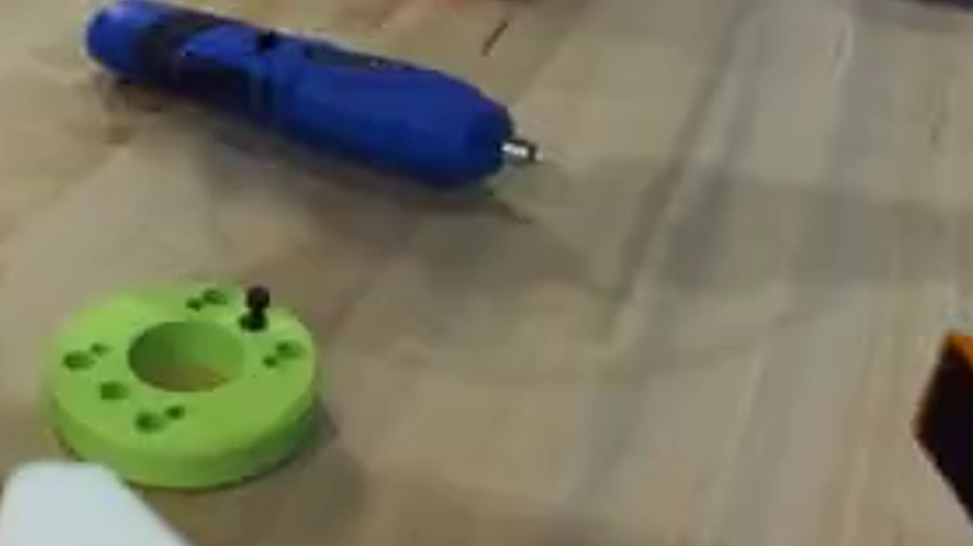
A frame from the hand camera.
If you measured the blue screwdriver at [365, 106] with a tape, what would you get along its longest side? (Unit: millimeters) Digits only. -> 215
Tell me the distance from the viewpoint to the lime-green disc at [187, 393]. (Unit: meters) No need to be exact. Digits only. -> 0.40
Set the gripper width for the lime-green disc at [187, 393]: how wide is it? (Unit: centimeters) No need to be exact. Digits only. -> 8
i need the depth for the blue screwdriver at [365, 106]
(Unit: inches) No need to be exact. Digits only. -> 21
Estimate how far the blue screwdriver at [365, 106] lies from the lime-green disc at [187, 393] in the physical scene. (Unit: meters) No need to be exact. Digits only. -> 0.19
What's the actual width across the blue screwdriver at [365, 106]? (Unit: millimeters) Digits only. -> 42
